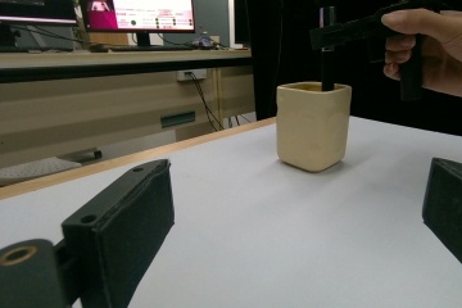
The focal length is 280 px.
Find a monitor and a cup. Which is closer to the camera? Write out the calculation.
Monitor: pixel (141, 17), depth: about 158.9 cm
Cup: pixel (313, 113), depth: about 34.4 cm
Comparison: 34.4 < 158.9
Closer to the camera: cup
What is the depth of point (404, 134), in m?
0.540
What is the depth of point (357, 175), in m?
0.373
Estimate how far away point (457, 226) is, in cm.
8.2
